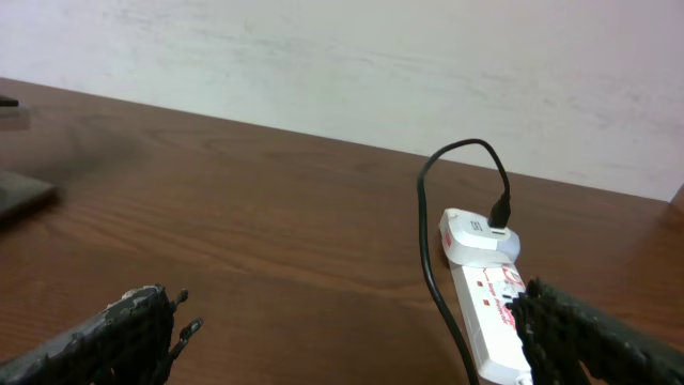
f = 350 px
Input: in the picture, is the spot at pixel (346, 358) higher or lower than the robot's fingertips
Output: lower
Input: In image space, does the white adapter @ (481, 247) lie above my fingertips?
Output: yes
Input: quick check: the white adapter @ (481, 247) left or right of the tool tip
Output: right
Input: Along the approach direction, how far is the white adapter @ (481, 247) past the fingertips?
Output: about 219 millimeters
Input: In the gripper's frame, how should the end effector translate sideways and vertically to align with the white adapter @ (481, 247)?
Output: right by 141 millimeters and down by 123 millimeters
